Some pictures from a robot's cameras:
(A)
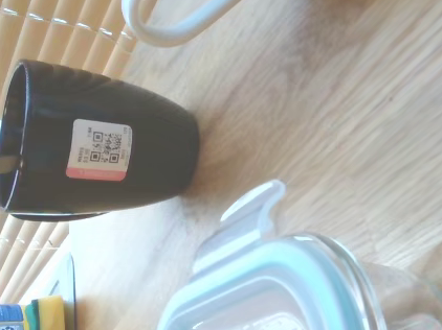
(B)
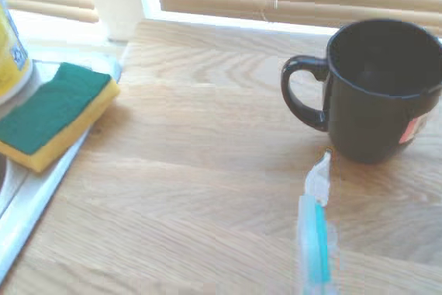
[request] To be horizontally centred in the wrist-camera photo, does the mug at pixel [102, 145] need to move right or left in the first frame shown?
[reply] right
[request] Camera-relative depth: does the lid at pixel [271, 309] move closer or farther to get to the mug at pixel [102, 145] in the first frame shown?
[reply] farther
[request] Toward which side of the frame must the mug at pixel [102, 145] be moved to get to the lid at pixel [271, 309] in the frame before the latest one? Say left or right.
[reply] right
